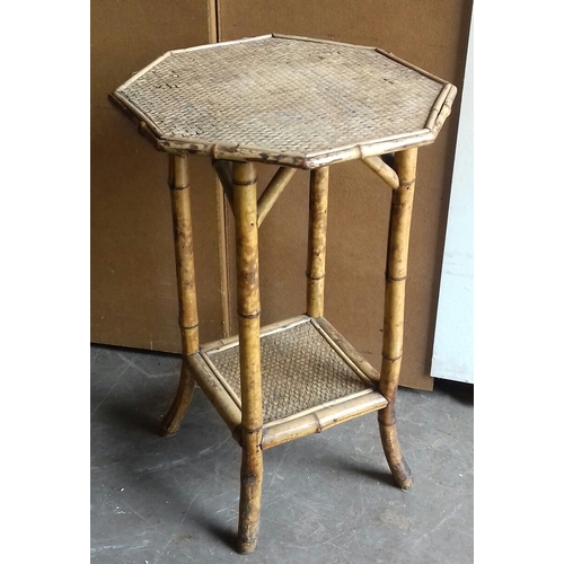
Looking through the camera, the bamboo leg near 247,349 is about 1628 mm away.
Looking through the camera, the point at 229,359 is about 1896 mm away.
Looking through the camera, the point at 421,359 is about 2084 mm away.
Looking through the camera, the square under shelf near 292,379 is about 1852 mm away.
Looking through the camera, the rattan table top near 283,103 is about 1557 mm away.
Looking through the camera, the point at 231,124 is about 1490 mm away.
